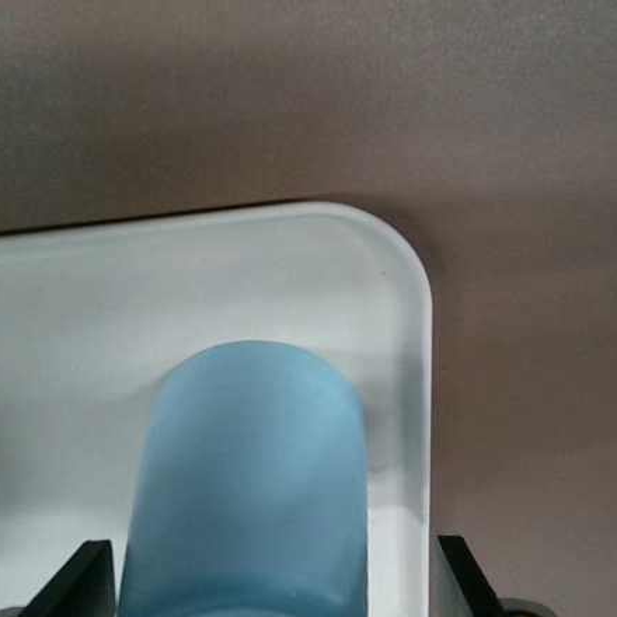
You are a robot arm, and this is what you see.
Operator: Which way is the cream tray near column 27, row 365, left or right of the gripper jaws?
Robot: Left
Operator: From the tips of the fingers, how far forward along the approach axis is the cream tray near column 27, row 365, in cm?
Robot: 1.4 cm
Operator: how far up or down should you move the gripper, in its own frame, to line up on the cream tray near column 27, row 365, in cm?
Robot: Up by 5.4 cm
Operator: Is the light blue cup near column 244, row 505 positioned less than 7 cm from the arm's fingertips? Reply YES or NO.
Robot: YES
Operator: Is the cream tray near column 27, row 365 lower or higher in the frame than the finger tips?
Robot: Higher
